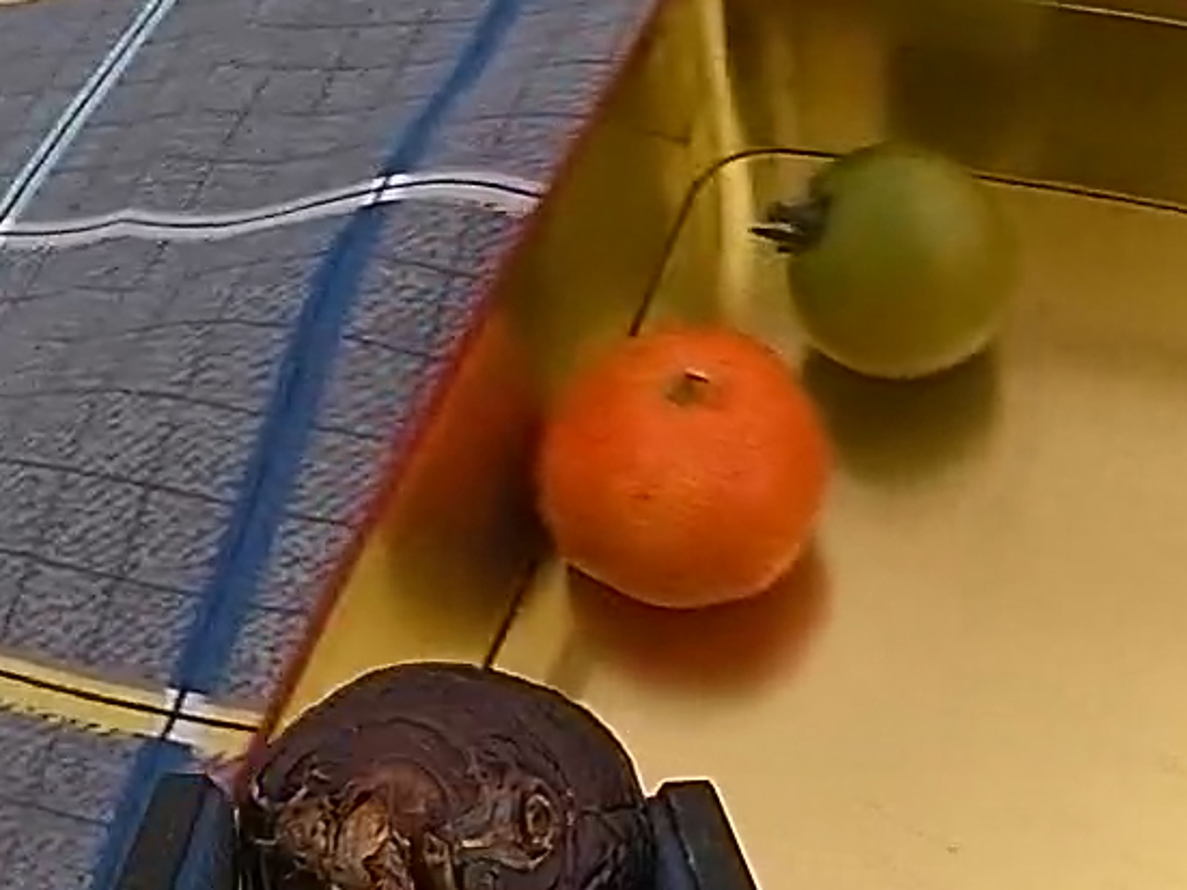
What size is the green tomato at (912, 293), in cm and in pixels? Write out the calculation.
Actual span ≈ 3.6 cm
Edges: (836, 162), (955, 367)
Span in the image = sqrt((955 - 836)^2 + (367 - 162)^2) = 237 px
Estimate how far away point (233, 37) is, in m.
0.32
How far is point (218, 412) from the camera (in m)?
0.23
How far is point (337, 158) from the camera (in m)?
0.28
